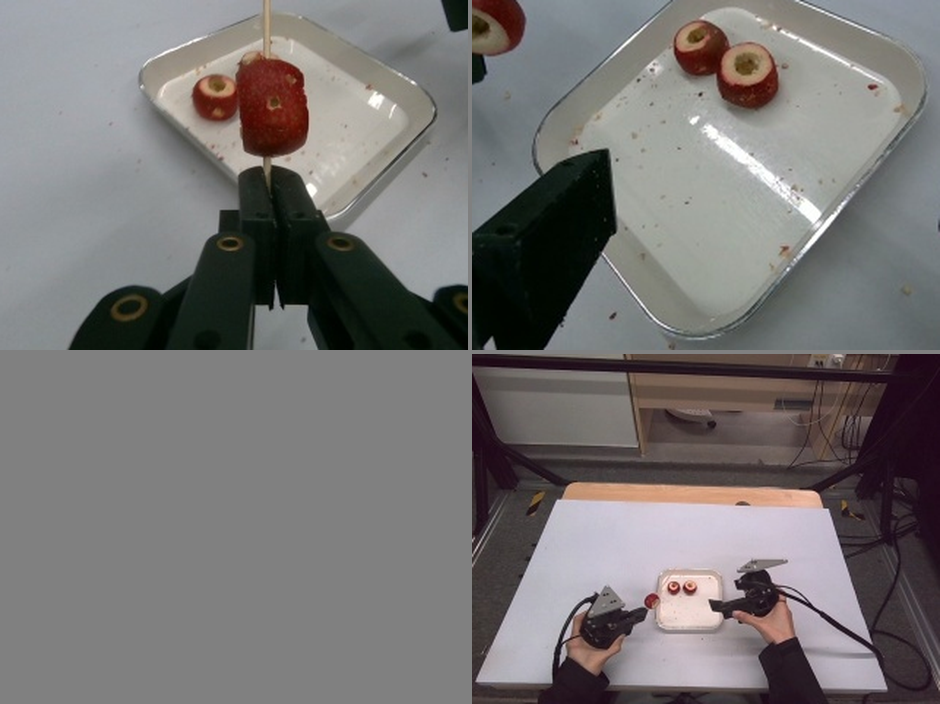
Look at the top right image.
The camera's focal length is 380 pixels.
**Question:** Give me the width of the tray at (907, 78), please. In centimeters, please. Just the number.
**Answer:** 15.1

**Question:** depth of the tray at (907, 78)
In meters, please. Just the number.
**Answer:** 0.165

